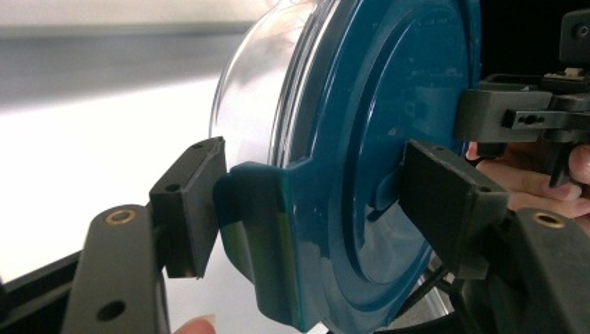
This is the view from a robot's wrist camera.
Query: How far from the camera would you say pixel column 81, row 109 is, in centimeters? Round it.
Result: 21 cm.
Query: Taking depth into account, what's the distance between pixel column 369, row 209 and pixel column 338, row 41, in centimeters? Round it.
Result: 5 cm.
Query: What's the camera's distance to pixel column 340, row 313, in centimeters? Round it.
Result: 10 cm.
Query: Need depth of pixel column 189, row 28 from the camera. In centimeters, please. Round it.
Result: 27 cm.
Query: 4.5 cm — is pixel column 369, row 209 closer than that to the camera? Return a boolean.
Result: False
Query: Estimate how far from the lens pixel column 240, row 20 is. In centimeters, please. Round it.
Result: 30 cm.
